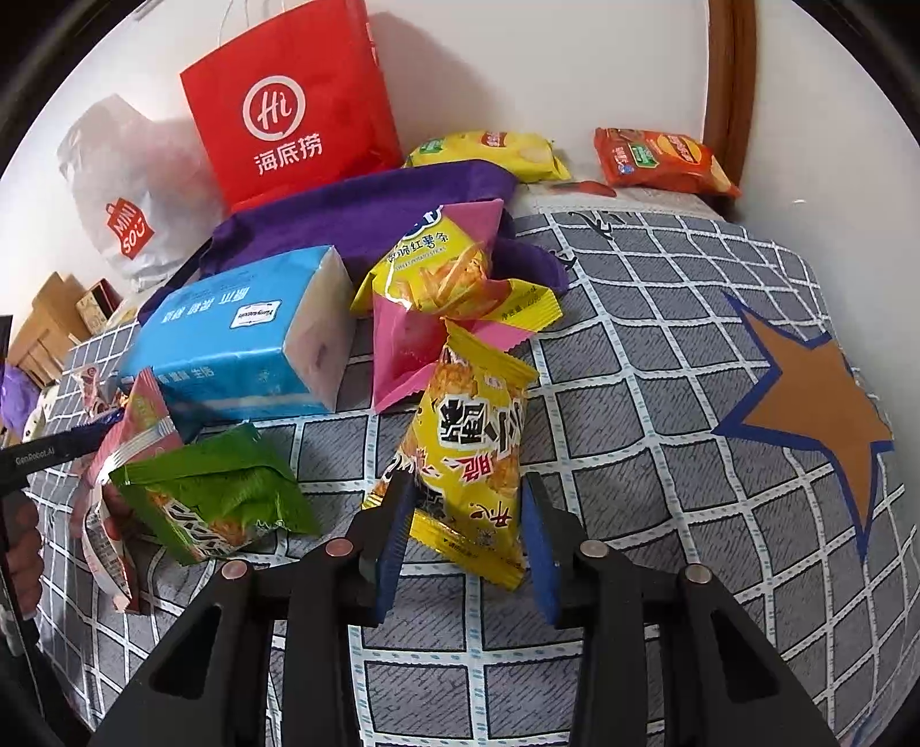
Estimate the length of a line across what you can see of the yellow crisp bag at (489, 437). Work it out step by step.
True span ≈ 7.5 cm
Opposite edges: (438, 551), (524, 363)
Span in the image = sqrt((524 - 438)^2 + (551 - 363)^2) = 207 px
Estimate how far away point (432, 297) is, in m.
0.145
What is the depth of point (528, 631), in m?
0.099
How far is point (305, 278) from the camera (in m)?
0.155
